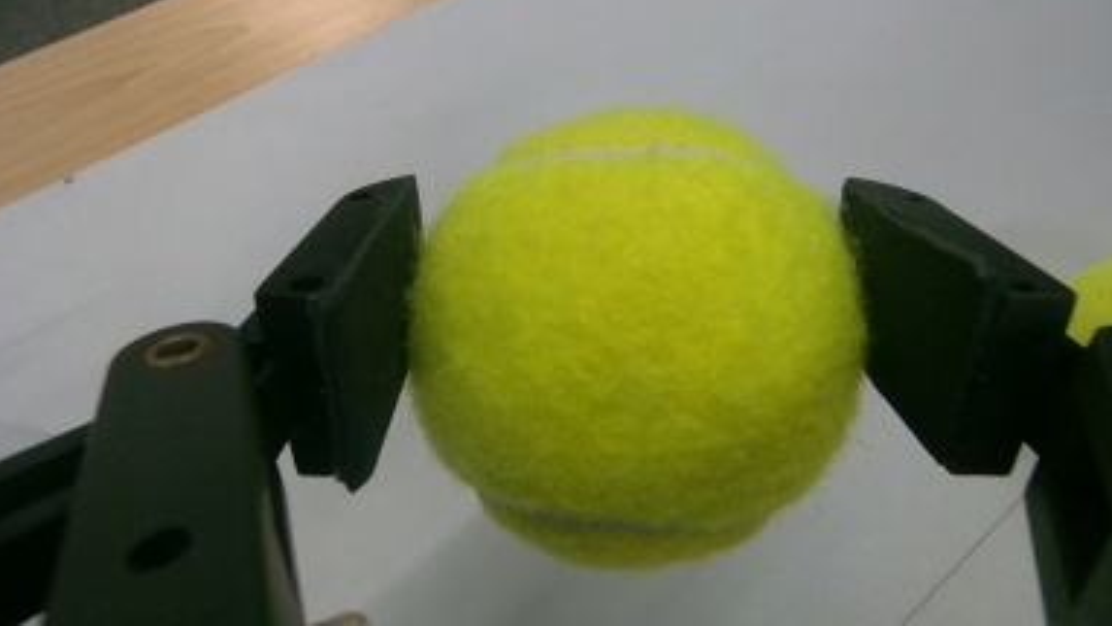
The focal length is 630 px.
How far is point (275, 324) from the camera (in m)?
0.07
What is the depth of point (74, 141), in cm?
27.7
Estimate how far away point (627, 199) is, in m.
0.09
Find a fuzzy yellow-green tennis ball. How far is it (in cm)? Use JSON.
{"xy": [636, 310], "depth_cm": 8.3}
